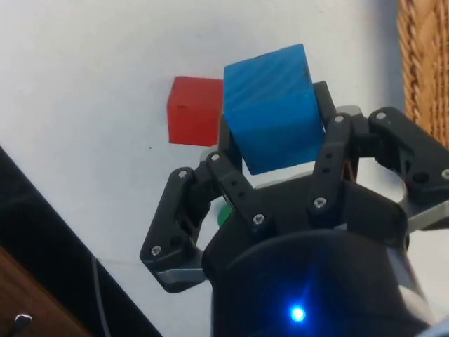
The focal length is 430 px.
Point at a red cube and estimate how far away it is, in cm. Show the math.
Location: (194, 111)
Endpoints: (191, 144), (196, 77)
Span in the image = √((196 - 191)² + (144 - 77)²) = 67 px
Physical span ≈ 6.7 cm
Distance from the camera = focal length × physical span / span in the image = 430 × 6.7 / 67 = 43.0 cm
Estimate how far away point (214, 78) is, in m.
0.428
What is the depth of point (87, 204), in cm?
58.8
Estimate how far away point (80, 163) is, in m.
0.532
